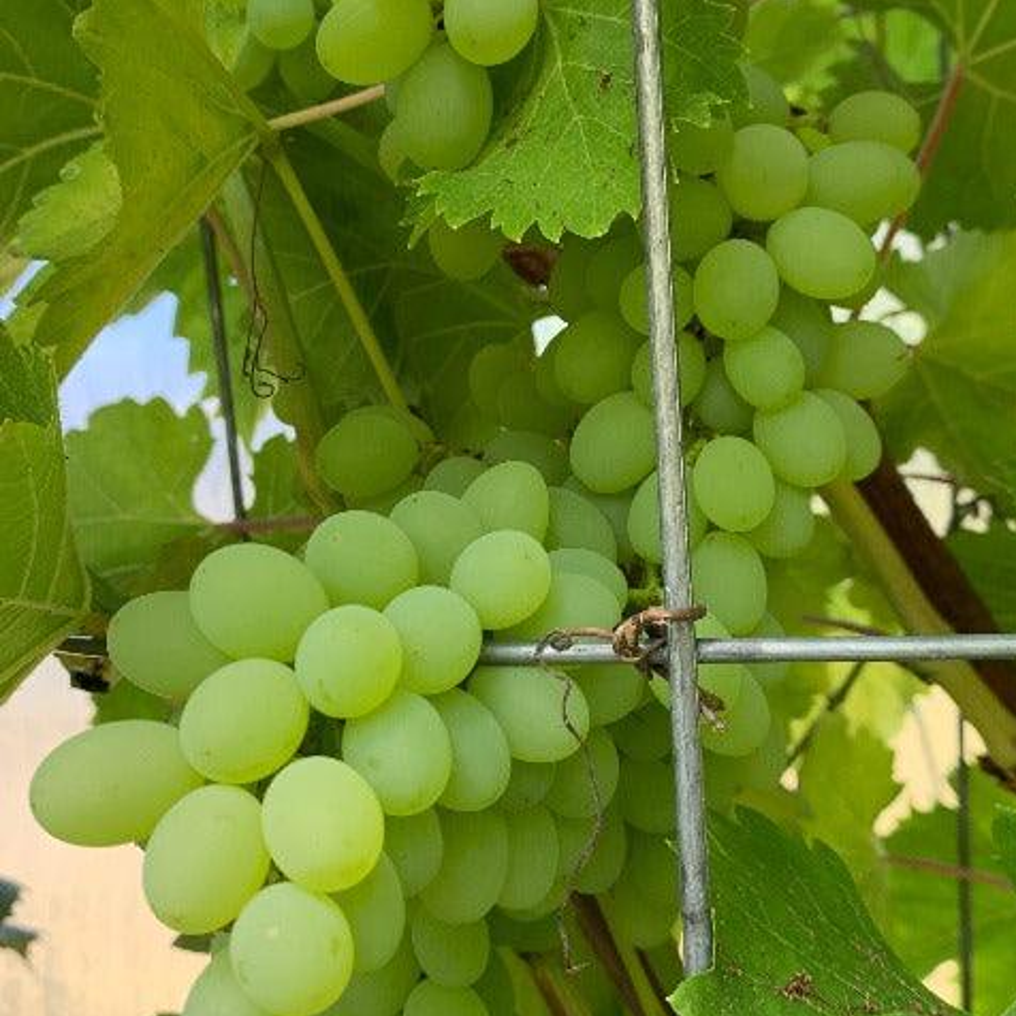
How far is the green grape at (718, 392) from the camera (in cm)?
54.8
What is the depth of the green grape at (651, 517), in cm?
51.9
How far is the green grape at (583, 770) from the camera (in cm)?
50.0
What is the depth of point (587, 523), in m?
0.527
